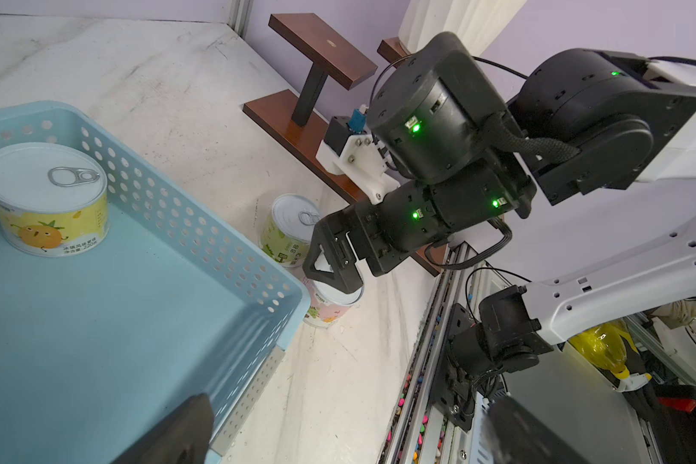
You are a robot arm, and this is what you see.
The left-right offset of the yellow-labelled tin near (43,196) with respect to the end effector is 25 centimetres left.
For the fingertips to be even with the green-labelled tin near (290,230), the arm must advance 27 centimetres.
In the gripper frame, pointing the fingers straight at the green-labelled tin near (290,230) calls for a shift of 8 centimetres left and 5 centimetres down.
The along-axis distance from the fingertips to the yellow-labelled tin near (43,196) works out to 17 centimetres.
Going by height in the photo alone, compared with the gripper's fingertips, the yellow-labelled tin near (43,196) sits higher.
